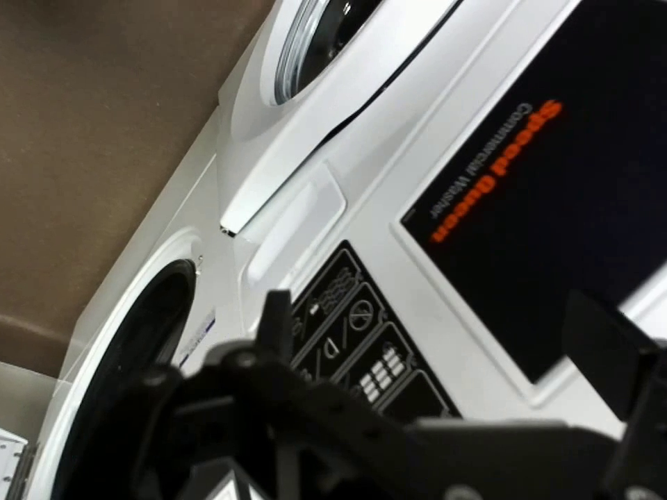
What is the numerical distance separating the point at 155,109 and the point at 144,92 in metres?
0.04

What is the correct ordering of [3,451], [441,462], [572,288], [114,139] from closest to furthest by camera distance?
[441,462]
[572,288]
[3,451]
[114,139]

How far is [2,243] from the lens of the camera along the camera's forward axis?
1121 millimetres

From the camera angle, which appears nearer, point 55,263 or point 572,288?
point 572,288

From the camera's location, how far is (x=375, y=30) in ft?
1.29

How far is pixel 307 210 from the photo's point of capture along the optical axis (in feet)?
1.46

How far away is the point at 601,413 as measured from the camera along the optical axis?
0.20 meters

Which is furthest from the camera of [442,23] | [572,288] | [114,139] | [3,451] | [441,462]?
[114,139]

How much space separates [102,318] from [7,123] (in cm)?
42.7

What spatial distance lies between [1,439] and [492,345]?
0.98 m

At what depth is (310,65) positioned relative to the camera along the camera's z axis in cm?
68.6

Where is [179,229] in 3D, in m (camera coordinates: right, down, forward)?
(-0.256, -0.034, 0.846)

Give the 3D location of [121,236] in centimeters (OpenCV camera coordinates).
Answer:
(-49.9, -3.2, 120.0)

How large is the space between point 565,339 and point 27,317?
1.35 metres

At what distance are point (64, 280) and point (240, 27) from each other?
28.12 inches

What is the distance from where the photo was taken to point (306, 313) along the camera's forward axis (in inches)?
14.93

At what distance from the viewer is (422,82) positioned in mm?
388

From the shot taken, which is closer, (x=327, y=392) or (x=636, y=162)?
(x=327, y=392)

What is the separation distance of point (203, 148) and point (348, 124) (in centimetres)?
62.7

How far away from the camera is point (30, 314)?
1.23 meters

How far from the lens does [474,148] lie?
12.44 inches

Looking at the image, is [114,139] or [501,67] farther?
[114,139]

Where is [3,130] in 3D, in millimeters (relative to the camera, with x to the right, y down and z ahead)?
(-655, -238, 1009)
